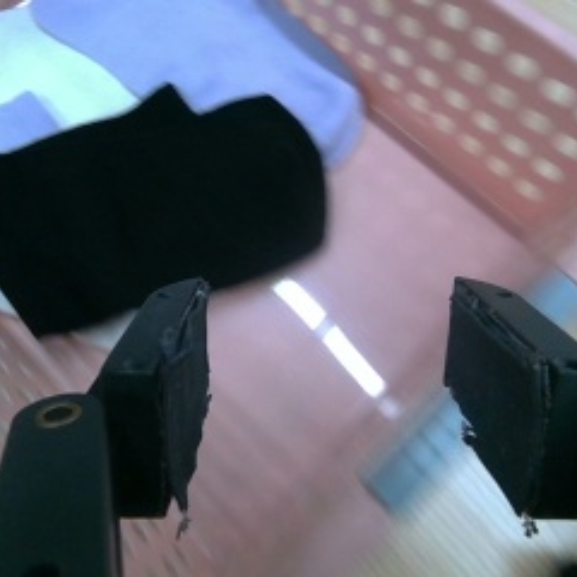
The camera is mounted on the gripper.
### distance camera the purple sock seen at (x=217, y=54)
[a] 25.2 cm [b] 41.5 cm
[a]

